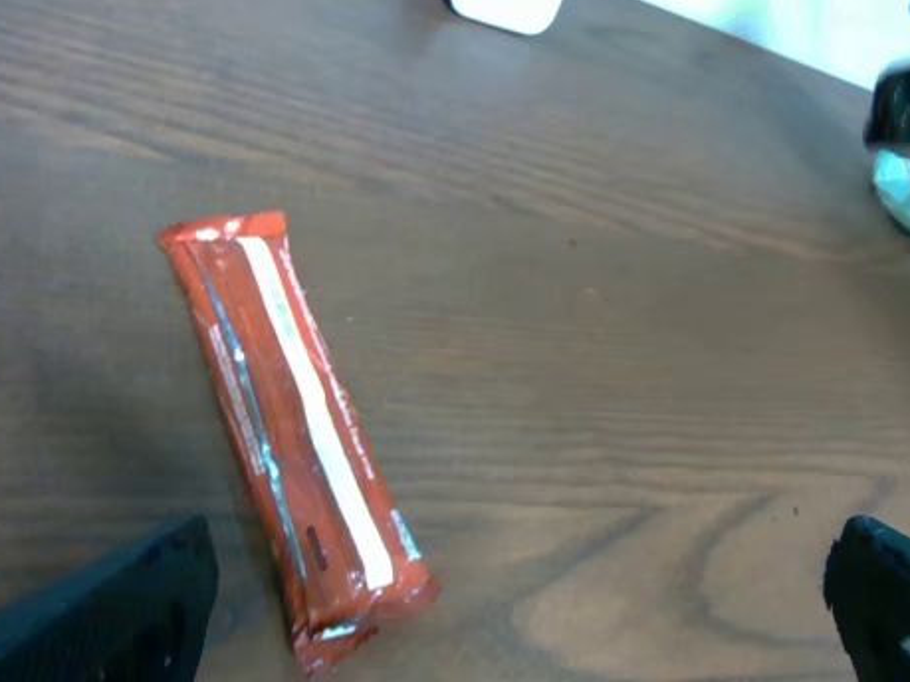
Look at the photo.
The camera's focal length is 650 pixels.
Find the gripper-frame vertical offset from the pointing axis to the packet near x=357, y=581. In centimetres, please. Down: 9.5cm.
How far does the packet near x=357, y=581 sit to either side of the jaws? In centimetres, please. Left: 5.1cm.
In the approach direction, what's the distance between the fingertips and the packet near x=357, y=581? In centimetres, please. ~8.1cm.
